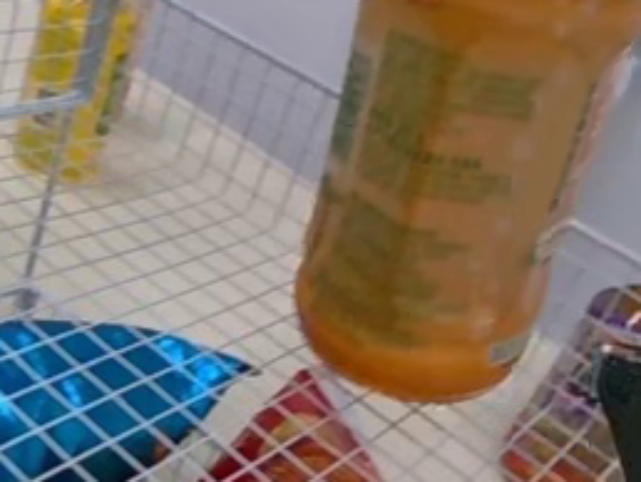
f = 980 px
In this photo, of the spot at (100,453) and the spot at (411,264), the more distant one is the spot at (100,453).
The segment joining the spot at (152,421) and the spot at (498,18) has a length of 19.3 cm.
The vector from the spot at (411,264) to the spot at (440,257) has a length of 0.7 cm.
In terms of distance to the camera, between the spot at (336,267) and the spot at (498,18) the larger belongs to the spot at (336,267).
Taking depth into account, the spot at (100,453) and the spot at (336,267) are 12.8 cm apart.
